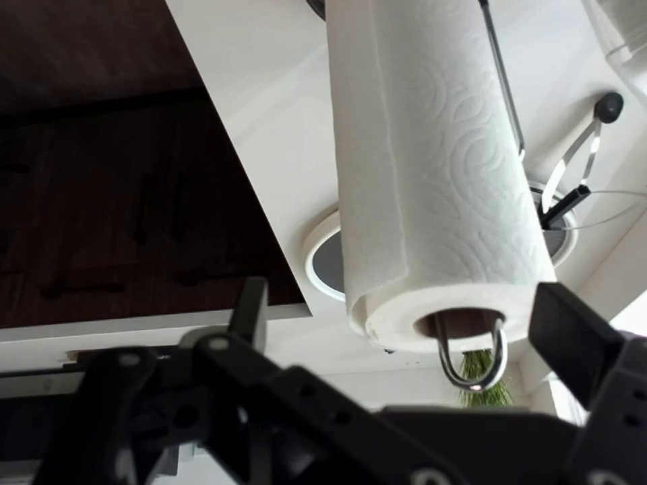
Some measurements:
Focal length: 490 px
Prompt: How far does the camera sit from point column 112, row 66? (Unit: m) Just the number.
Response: 1.620

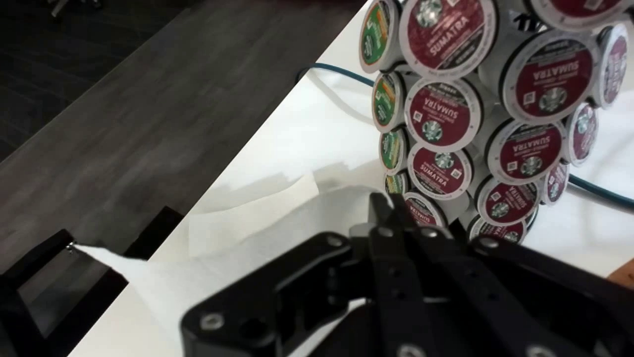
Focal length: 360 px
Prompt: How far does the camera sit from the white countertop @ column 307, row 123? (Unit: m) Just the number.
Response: 0.546

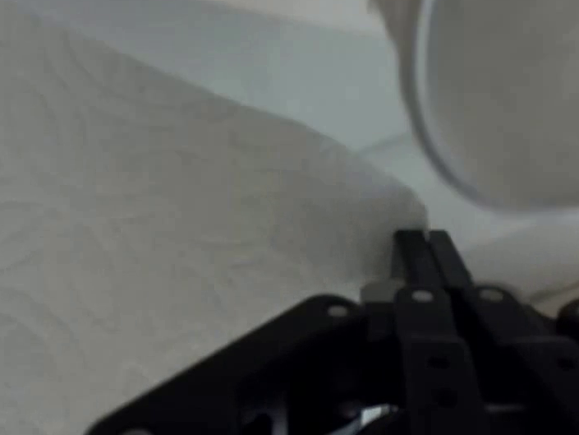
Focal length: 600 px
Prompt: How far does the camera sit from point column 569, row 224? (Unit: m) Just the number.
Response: 0.318

